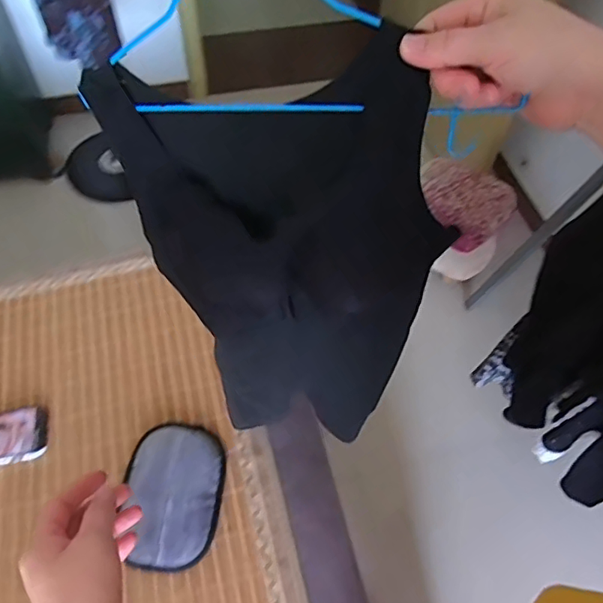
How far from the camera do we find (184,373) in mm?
892

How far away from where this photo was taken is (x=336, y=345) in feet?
2.05

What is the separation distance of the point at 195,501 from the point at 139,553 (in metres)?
0.10

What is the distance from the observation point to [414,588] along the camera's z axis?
1228mm

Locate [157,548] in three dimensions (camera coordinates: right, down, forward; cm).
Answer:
(-19.1, 32.8, 72.1)

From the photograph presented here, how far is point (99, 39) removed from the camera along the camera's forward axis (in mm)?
1214

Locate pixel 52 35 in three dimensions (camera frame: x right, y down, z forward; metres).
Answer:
(-0.547, -0.584, 1.193)

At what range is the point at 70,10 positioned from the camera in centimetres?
116.4

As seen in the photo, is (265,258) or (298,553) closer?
(265,258)

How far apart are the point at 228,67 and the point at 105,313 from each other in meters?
1.43

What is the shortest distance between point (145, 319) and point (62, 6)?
2.422ft

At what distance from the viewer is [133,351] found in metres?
0.90

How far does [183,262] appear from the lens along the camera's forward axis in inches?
22.46

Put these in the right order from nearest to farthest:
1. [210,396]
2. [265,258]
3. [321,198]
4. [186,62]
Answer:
[321,198] < [265,258] < [210,396] < [186,62]

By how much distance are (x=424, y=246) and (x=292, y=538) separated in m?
0.49

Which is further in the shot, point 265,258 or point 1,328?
point 1,328

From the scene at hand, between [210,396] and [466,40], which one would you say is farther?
[210,396]

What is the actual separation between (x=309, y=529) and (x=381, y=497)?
572 millimetres

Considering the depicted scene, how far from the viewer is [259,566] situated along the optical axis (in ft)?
2.45

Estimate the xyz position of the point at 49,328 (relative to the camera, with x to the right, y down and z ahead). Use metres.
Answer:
(-0.430, 0.045, 0.925)

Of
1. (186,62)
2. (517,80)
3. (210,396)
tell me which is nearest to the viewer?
(517,80)

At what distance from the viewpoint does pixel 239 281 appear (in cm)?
56.2

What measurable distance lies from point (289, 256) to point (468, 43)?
255 mm
